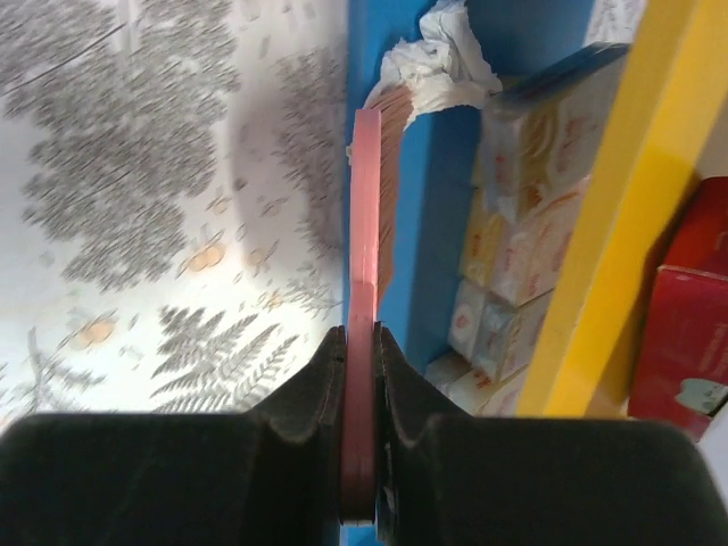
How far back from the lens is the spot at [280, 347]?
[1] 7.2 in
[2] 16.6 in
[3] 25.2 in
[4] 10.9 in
[4]
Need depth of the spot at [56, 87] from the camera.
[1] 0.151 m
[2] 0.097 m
[1]
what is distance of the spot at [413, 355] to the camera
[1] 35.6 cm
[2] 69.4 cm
[1]
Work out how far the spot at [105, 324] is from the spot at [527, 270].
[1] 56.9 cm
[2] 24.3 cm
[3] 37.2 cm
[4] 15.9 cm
[2]
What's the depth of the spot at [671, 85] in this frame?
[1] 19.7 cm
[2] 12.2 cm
[2]
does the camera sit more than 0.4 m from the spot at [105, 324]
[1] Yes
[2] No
[2]
